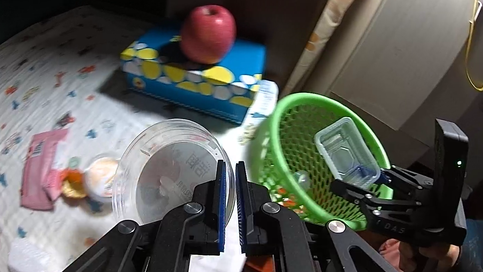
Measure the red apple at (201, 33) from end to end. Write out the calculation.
True span ≈ 7.9 cm
Opposite edges: (180, 33), (235, 35)
Apparent span = sqrt((235 - 180)^2 + (35 - 33)^2) = 55 px
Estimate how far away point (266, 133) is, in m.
0.350
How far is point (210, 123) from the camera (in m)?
0.350
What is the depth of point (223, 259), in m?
0.210
